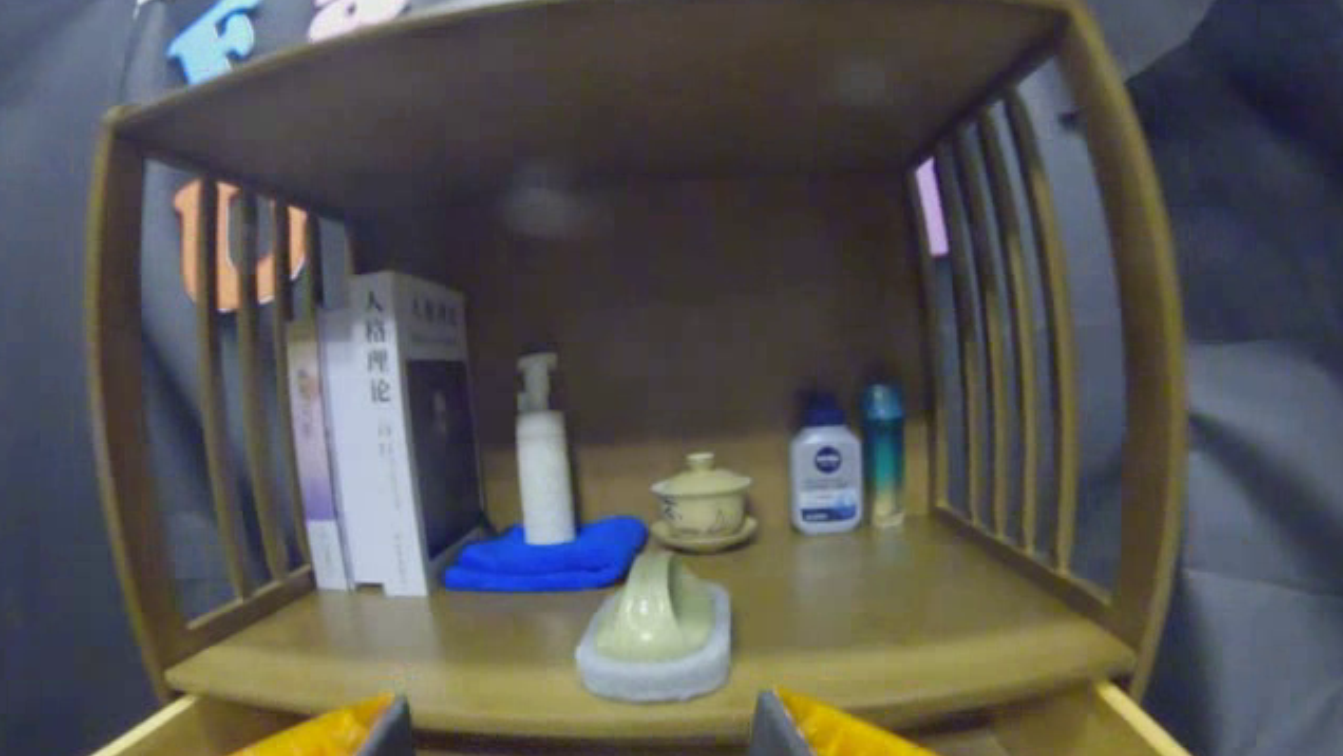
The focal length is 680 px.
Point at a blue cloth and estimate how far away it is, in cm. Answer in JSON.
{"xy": [501, 567], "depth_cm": 48.6}
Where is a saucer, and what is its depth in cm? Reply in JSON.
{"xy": [659, 528], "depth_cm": 57.8}
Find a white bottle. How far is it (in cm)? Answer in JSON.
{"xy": [539, 423], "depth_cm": 57.6}
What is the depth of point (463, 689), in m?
0.32
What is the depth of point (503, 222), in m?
0.61
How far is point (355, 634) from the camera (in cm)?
39.6
